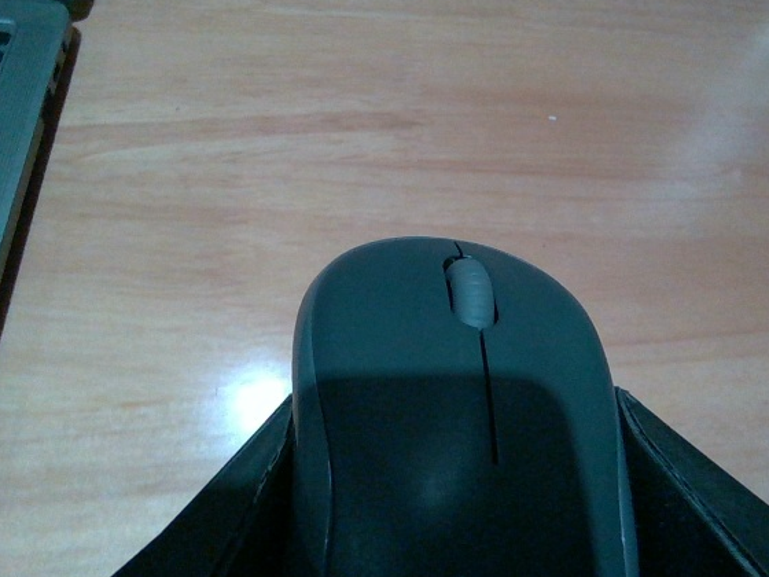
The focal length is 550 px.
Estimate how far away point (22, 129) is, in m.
0.156
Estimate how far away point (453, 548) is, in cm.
6.9
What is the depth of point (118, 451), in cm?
12.5
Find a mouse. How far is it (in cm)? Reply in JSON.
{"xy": [459, 488], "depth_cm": 7.3}
